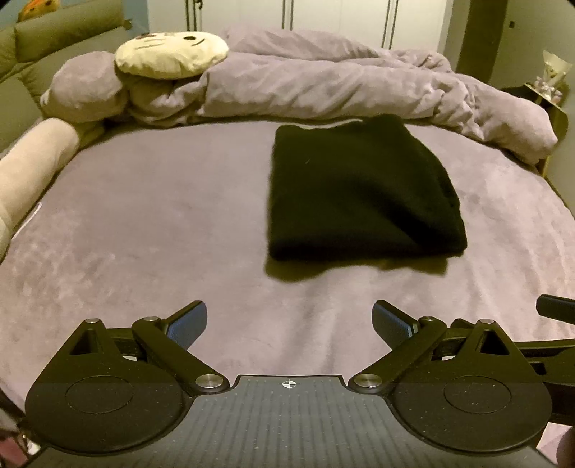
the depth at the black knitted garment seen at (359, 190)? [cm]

Approximately 31.8cm.

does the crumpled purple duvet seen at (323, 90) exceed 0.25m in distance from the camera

Yes.

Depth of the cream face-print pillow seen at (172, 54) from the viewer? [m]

Approximately 0.488m.

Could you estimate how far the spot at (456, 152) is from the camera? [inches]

Approximately 22.0in.

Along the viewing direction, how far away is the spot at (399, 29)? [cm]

Approximately 149.3cm.

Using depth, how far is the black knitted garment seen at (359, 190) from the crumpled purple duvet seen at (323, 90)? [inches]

Approximately 15.9in.

